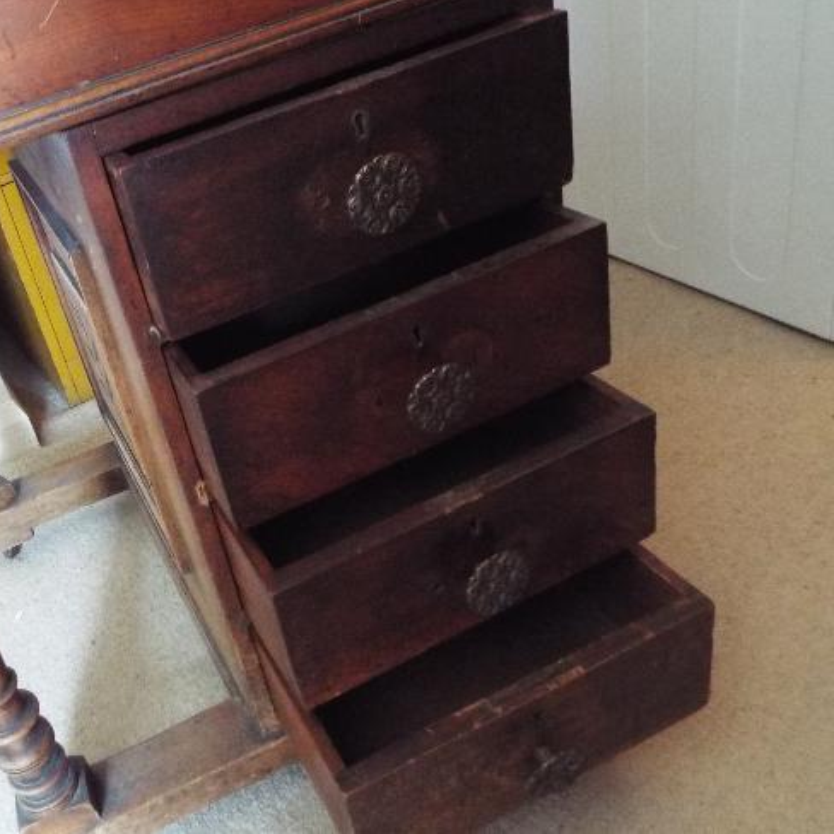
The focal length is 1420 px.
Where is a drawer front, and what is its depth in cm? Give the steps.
Location: (347, 173)
Opposite edges: (139, 258), (566, 84)
Size in pixels = sqrt((566 - 139)**2 + (258 - 84)**2) = 461 px
True size ~ 32.2 cm
Depth = focal length * true size / size in pixels = 1420 * 32.2 / 461 = 99.2 cm
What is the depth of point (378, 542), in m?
1.018
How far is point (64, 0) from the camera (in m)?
0.908
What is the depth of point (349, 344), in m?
0.998
